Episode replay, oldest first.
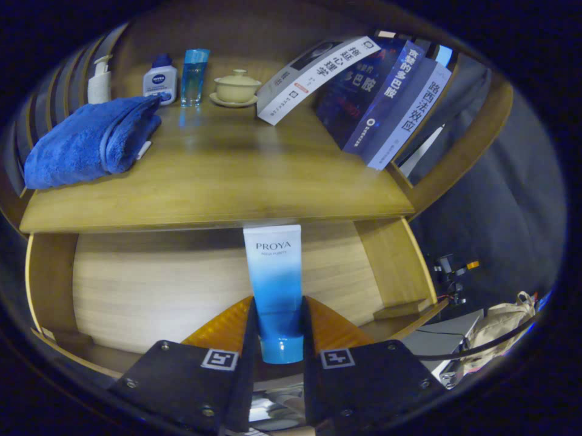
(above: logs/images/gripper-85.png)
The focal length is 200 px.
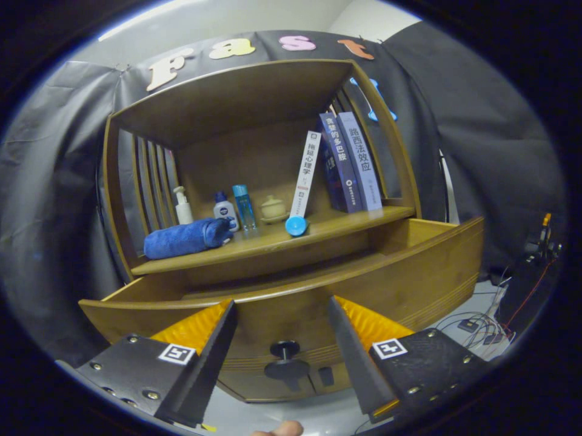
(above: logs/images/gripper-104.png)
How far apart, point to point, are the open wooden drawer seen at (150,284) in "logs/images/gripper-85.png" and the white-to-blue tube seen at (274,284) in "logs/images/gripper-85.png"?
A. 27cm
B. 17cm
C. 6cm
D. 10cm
B. 17cm

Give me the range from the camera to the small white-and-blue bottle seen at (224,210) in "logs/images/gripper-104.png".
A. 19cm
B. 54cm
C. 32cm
B. 54cm

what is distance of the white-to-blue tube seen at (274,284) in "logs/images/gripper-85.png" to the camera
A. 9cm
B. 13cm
B. 13cm

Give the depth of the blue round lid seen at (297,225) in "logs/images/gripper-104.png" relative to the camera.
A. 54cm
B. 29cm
B. 29cm

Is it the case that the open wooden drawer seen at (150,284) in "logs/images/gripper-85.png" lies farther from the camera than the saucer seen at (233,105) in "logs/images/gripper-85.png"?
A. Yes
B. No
B. No

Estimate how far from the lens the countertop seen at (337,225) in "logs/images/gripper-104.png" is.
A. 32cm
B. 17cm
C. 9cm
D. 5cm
A. 32cm

